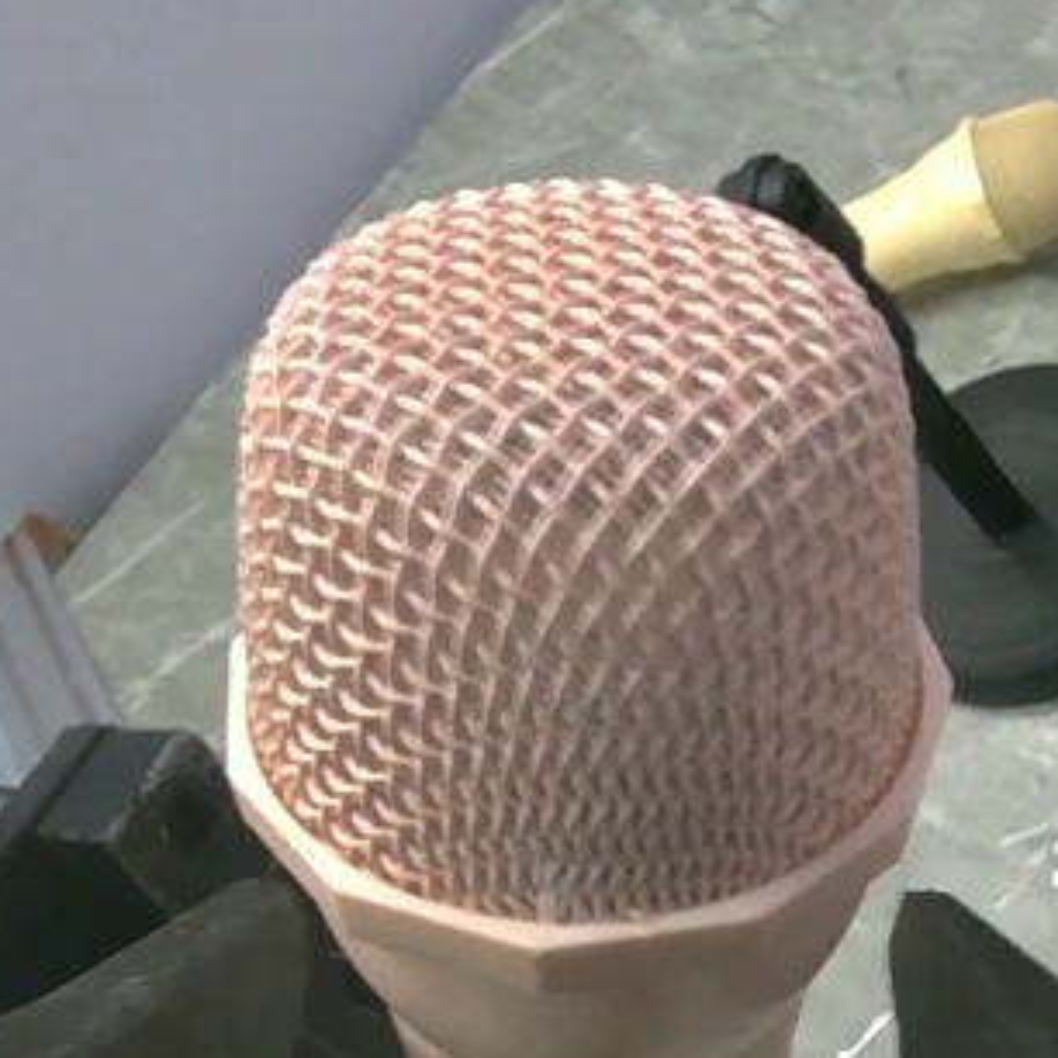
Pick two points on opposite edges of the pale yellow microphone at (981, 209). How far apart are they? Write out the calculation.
Physical span ~ 4.6 cm
Edges: (945, 138), (1009, 265)
Apparent span = sqrt((1009 - 945)**2 + (265 - 138)**2) = 142 px
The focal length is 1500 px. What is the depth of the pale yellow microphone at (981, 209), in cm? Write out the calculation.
Distance = focal length * physical span / apparent span = 1500 * 4.6 / 142 = 48.6 cm
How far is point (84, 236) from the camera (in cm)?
73.0
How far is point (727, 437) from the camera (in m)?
0.083
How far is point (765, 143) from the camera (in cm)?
61.0
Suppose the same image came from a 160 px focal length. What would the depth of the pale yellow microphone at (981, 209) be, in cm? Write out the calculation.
Distance = focal length * physical span / apparent span = 160 * 4.6 / 142 = 5.2 cm
